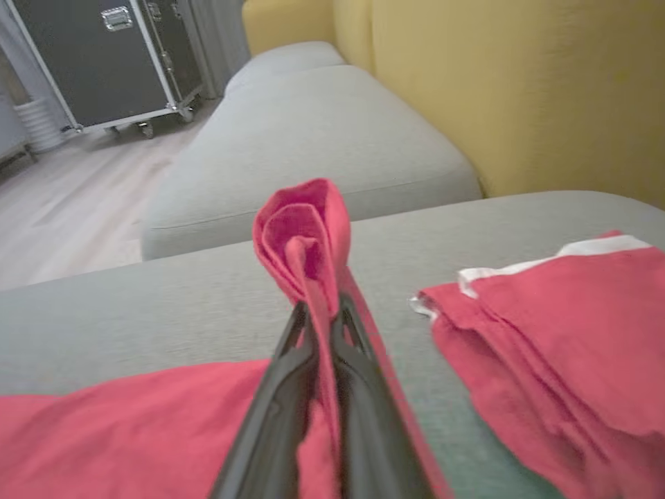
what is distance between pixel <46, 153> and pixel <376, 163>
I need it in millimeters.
Around 3186 millimeters
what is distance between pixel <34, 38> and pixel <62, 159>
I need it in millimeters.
Around 753 millimeters
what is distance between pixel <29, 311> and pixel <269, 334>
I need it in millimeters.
Around 266 millimeters
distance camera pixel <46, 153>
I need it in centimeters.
Around 261.8 centimeters
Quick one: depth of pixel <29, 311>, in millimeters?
Around 313 millimeters
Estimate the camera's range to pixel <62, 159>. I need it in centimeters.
Around 237.9 centimeters
